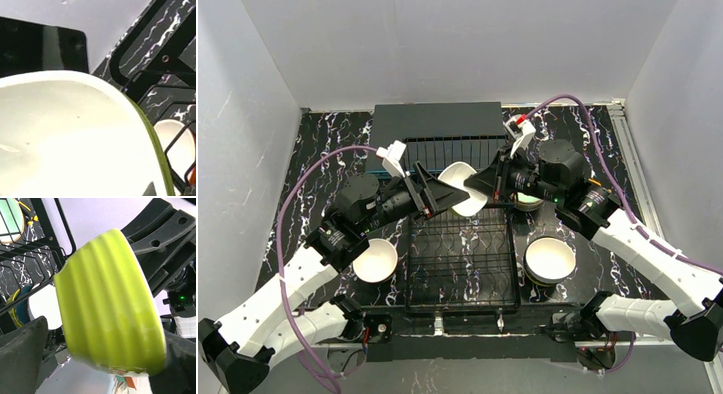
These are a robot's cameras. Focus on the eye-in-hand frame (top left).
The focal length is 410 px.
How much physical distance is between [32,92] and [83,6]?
1.990 feet

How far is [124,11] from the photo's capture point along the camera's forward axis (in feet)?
2.511

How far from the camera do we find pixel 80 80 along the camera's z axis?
5.41 inches

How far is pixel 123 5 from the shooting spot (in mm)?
758

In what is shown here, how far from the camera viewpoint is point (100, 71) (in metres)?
0.786

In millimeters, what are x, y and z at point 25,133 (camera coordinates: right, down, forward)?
(-25, 14, 160)

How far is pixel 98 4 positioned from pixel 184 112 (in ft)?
0.876

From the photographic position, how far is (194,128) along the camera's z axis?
0.561 metres

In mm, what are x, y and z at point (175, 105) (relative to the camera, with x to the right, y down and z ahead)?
(117, 11, 607)

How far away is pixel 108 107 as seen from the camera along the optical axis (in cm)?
13.7

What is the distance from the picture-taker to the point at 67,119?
0.495 feet

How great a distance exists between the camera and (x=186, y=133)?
1.527 ft

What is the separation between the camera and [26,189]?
162 mm

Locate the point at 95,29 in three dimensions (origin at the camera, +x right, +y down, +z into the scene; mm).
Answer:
(0, -120, 763)
